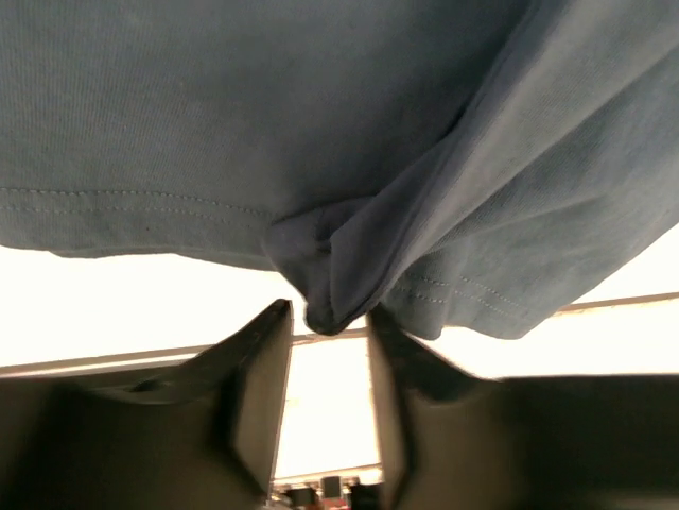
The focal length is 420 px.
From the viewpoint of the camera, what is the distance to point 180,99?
92 mm

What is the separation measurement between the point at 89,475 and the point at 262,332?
0.06 meters

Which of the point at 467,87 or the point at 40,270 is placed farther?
the point at 40,270

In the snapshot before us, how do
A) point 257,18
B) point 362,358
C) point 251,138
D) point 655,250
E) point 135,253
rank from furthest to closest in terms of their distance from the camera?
1. point 362,358
2. point 655,250
3. point 135,253
4. point 251,138
5. point 257,18

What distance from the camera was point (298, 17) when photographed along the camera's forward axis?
0.263 feet

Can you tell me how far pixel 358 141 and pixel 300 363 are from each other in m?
0.17

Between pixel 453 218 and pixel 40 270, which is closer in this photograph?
pixel 453 218

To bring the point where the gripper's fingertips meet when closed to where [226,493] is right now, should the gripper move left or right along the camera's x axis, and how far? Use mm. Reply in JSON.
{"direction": "left", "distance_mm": 21}

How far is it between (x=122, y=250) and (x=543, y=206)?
124 millimetres

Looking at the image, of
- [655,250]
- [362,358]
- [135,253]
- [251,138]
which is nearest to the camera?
[251,138]

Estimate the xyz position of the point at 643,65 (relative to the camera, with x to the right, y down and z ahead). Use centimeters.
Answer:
(6.3, -4.1, 8.6)

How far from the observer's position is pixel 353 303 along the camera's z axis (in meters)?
0.12

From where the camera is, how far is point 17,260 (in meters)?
0.14

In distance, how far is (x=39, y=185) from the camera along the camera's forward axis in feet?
0.34

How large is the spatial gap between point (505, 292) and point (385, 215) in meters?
0.07

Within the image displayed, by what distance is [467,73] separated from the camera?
94mm

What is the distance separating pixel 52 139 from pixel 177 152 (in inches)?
1.09

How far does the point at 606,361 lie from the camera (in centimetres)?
29.0

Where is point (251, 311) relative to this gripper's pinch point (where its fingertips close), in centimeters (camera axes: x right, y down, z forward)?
(-3.6, 0.7, 4.1)

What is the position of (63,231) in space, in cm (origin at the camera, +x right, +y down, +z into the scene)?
(-7.8, -0.8, 11.5)

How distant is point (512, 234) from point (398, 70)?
68 millimetres

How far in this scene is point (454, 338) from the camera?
0.336ft

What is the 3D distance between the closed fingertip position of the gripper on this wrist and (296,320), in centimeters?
5.5

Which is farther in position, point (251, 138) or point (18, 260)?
point (18, 260)

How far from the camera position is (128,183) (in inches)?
4.39

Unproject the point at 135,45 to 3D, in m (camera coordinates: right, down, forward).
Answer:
(-0.041, -0.043, 0.081)

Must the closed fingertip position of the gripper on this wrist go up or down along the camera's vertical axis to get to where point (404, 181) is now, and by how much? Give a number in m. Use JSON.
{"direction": "up", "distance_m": 0.036}
